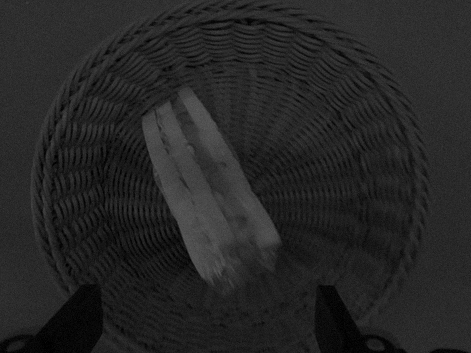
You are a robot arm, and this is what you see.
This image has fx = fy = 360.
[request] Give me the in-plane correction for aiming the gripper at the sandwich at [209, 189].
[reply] The move is 0.5 centimetres to the left and 3.4 centimetres up.
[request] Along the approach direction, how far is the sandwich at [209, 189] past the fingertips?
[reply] I'd say 5.9 centimetres.
